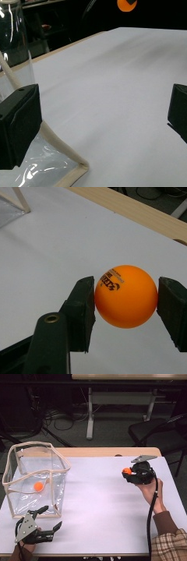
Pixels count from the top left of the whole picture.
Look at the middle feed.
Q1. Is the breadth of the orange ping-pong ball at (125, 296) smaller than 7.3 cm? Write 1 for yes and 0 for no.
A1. 1

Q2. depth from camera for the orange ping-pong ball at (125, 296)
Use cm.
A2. 8.2 cm

